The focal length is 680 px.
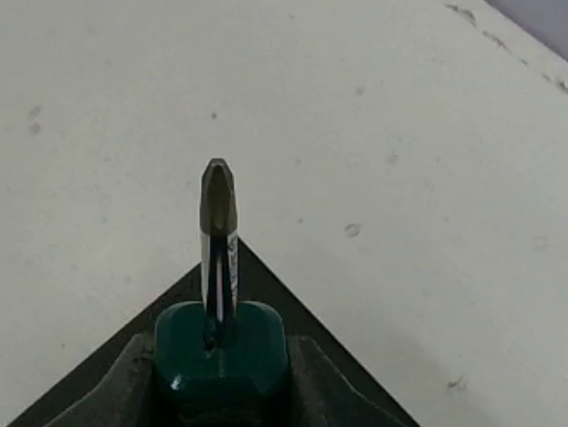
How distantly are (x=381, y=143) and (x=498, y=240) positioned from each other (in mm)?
78

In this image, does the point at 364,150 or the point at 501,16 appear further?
the point at 501,16

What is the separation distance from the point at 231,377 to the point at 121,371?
0.063ft

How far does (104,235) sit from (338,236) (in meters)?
0.12

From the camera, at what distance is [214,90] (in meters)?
0.38

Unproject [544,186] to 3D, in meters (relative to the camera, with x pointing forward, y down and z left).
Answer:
(0.363, -0.013, -0.135)

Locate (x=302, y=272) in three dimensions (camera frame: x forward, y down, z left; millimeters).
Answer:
(337, 30, -9)

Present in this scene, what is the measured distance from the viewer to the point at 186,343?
12.1 cm

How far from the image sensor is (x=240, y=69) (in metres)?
0.38

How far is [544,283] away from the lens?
1.124 feet

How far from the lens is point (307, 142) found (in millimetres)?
366

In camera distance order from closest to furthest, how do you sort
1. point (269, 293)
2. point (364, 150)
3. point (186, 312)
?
point (186, 312) < point (269, 293) < point (364, 150)

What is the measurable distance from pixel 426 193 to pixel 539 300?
76mm

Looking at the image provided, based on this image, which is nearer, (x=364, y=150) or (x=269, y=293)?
(x=269, y=293)

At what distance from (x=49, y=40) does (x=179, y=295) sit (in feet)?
0.81

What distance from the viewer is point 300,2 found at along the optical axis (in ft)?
1.31

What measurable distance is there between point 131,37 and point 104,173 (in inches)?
3.42

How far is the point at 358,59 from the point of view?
0.39 meters

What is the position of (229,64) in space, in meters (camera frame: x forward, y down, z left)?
(0.382, -0.083, 0.031)

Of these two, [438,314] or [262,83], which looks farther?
[262,83]

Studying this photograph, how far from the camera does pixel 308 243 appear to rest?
0.34 meters

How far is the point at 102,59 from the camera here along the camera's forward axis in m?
0.38

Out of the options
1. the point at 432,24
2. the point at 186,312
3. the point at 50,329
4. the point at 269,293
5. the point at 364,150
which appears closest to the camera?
the point at 186,312
